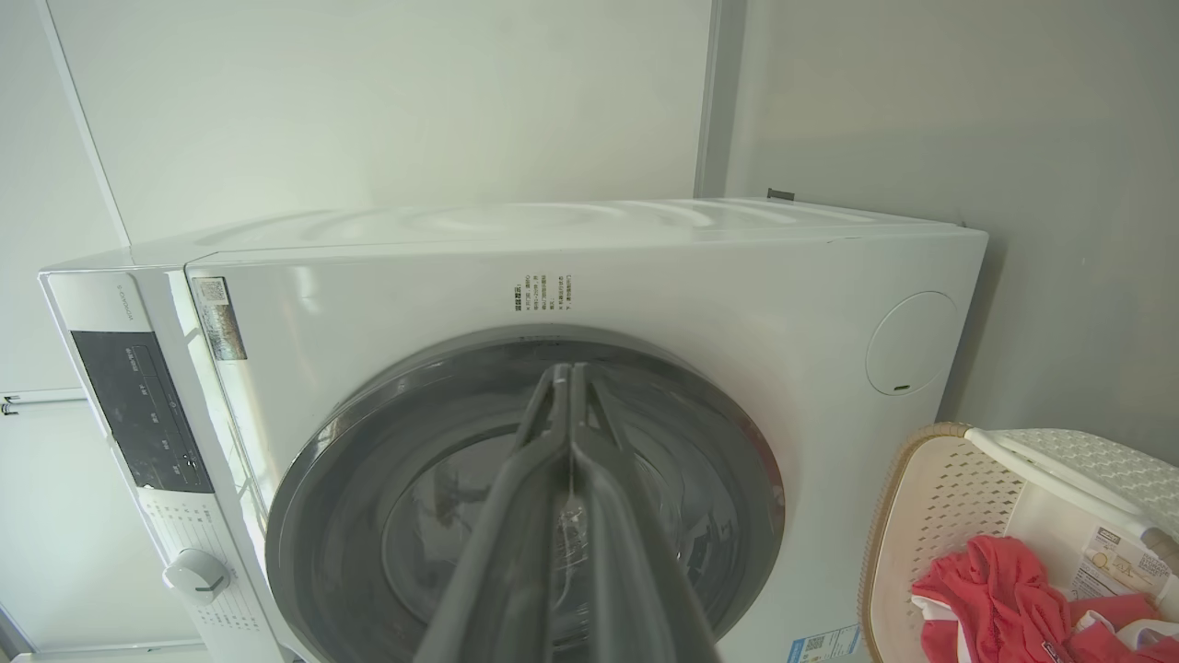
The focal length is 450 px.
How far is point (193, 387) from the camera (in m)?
0.362
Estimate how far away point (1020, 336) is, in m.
0.421
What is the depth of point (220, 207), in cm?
81.2
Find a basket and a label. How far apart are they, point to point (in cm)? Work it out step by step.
Basket: at (960, 495), depth ≈ 41.1 cm
Label: at (542, 293), depth ≈ 36.0 cm
Gap across the image ≈ 42.3 cm
Depth gap = 41.1 - 36.0 = 5.1 cm
Distance = √(gap across the image² + depth gap²) = √(42.3² + 5.1²) = 42.6 cm
